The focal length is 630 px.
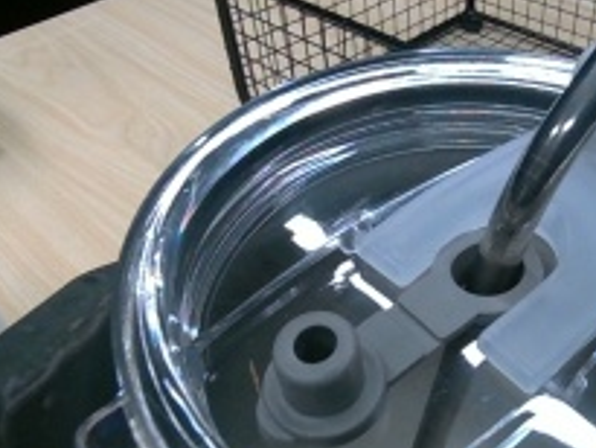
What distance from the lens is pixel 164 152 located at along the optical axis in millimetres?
384

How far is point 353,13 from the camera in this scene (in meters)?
0.489

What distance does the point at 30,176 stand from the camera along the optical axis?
383mm

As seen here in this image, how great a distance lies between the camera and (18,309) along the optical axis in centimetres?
30.7

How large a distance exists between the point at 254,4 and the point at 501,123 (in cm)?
44.1

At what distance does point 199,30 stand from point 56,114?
0.417 ft

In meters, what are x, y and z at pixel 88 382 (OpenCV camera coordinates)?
(-0.022, 0.017, 0.073)

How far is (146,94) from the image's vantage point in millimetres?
435

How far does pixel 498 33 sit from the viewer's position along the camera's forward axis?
1.431 ft

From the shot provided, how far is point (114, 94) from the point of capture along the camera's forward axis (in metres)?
0.440

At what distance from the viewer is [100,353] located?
0.247 feet

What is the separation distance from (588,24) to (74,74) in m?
0.367

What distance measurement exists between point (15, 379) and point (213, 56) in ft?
1.381

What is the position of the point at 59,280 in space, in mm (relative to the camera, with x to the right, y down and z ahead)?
(-109, 27, 317)

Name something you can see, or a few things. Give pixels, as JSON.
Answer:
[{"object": "clear lid", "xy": [495, 324]}]
